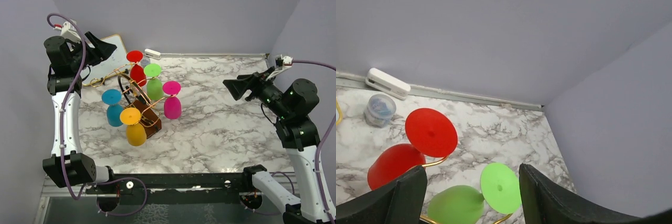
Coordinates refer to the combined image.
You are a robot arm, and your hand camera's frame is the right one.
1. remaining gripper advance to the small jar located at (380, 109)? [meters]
0.295 m from the fingertips.
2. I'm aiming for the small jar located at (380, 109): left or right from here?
Left, that's it.
